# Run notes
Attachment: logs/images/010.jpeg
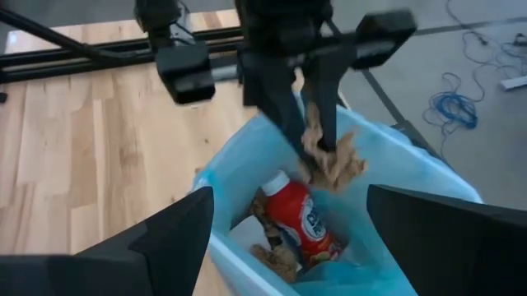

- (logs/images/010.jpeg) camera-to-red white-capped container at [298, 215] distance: 14.6 inches
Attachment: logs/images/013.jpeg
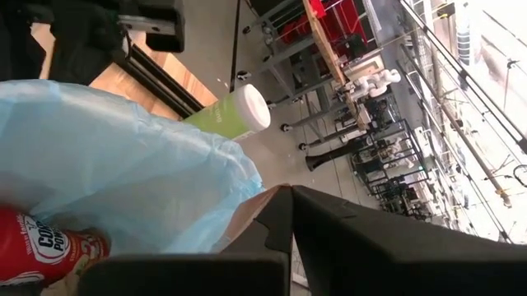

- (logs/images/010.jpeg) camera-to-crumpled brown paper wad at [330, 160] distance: 7.5 inches
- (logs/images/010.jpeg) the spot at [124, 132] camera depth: 22.0 inches
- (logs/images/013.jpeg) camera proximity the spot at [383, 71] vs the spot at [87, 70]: the spot at [87, 70]
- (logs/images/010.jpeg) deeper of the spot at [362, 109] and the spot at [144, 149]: the spot at [362, 109]
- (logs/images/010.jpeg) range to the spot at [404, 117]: 67.8 inches
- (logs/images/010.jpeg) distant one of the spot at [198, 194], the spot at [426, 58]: the spot at [426, 58]
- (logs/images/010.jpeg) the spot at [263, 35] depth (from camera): 7.2 inches
